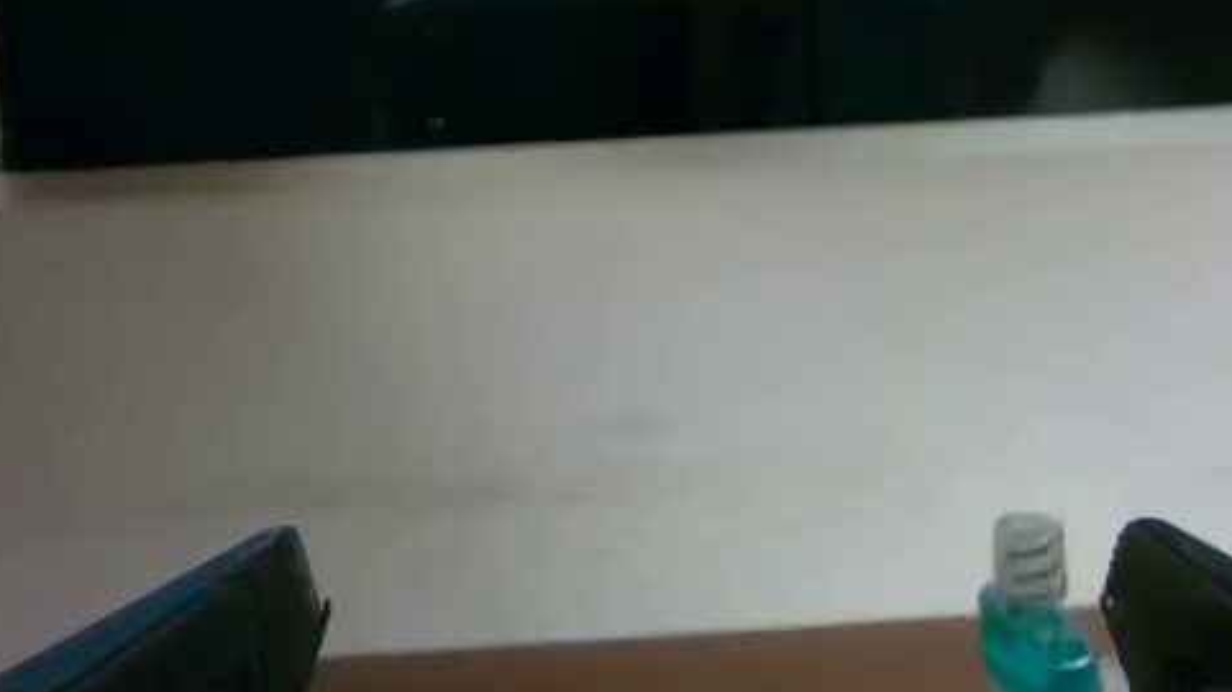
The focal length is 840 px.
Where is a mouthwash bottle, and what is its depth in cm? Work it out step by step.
Location: (1036, 654)
Edge pixels: (982, 634), (1070, 618)
Apparent size = √((1070 - 982)² + (634 - 618)²) = 89 px
Real size ≈ 4.1 cm
Depth = focal length · real size / apparent size = 840 · 4.1 / 89 = 38.7 cm
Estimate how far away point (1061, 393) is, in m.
0.654
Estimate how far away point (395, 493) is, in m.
0.643
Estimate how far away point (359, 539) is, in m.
0.644
